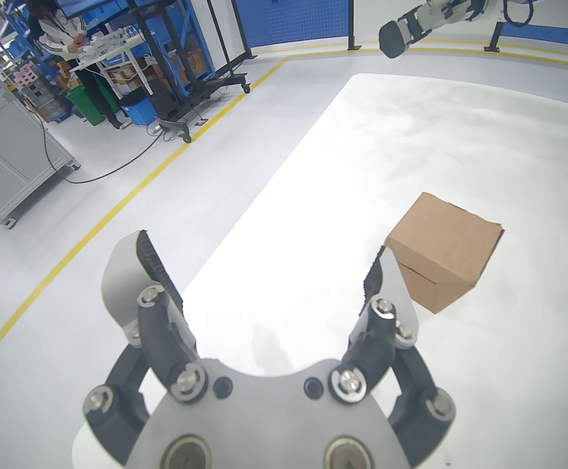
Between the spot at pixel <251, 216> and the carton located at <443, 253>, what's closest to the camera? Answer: the carton located at <443, 253>
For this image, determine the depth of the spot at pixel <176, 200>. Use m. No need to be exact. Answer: 1.48 m
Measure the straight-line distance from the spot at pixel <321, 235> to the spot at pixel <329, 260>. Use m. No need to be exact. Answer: 0.04 m
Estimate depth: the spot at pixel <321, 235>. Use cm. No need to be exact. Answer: 32 cm
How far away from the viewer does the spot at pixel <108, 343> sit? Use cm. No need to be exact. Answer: 95 cm
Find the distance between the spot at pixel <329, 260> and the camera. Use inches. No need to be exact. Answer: 12 in
